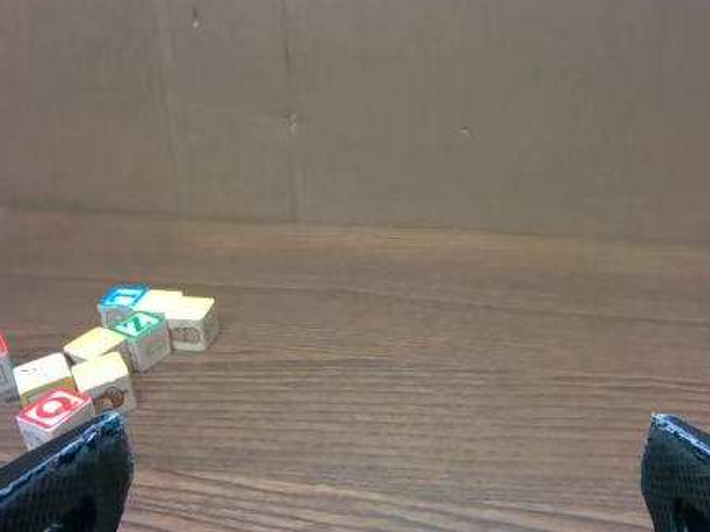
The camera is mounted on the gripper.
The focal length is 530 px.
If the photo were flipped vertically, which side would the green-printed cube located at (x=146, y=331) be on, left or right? left
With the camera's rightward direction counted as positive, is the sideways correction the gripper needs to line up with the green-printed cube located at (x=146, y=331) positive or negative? negative
